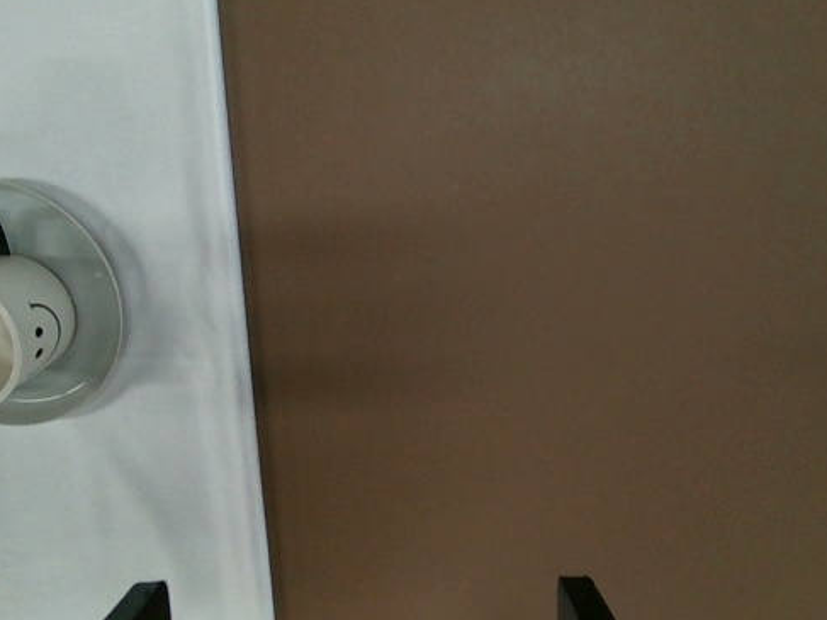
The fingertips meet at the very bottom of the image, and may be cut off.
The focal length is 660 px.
> Quick one: lateral offset from the jaws to the gray plate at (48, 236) (millimeters)? Roughly is fine.
About 246 millimeters to the left.
> How far ahead of the fingertips, in the direction they point, is the gray plate (millimeters)? Roughly is fine.
324 millimeters ahead.
